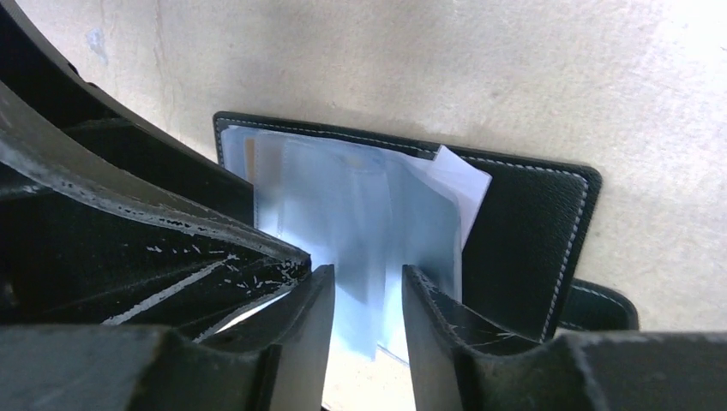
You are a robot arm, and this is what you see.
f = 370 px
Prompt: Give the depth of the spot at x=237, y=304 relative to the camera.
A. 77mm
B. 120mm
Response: B. 120mm

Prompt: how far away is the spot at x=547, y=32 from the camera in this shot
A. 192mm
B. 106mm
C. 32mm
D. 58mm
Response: B. 106mm

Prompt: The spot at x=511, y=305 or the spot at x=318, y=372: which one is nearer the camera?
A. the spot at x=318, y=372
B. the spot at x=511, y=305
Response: A. the spot at x=318, y=372

